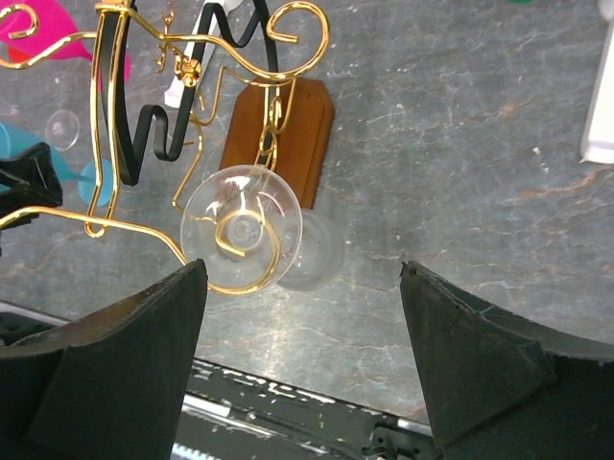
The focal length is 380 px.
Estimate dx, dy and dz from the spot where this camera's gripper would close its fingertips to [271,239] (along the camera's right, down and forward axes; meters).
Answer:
(-0.017, -0.013, 0.049)

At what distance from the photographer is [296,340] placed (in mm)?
466

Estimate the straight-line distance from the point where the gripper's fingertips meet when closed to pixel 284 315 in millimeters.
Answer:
337

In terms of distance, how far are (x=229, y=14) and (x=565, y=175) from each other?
483 mm

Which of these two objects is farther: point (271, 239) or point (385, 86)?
point (385, 86)

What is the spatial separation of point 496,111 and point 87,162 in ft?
1.915

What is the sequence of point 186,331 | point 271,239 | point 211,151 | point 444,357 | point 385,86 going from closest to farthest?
point 444,357 < point 186,331 < point 271,239 < point 385,86 < point 211,151

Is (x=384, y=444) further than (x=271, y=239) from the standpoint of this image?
Yes

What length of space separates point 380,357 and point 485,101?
322 mm

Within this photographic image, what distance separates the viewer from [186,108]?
300mm

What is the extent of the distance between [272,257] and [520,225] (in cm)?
33.0

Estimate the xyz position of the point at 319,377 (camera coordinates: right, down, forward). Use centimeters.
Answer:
(1.6, 17.8, 45.4)

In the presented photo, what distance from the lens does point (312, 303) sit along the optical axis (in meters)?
0.465

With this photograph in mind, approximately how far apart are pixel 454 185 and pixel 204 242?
1.067 feet

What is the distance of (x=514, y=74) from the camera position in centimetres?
42.3

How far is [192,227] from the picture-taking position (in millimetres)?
205

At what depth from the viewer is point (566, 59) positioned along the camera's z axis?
1.344 feet

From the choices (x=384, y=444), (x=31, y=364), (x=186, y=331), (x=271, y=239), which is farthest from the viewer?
(x=384, y=444)

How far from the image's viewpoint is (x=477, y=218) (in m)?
0.421

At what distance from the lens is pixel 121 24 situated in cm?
21.8

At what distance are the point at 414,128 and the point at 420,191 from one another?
76 mm

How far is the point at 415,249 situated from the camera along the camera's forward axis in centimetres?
43.7

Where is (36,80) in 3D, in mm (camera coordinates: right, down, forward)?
(-459, -257, 630)

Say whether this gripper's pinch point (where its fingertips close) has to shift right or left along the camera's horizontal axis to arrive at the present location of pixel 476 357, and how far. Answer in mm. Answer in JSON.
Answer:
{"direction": "right", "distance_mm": 41}

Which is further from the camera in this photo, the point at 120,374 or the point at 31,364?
the point at 120,374

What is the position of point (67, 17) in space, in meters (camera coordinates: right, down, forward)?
(-0.309, -0.276, 0.479)

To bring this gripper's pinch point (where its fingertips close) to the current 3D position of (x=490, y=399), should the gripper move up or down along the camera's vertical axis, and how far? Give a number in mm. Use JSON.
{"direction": "down", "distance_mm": 19}
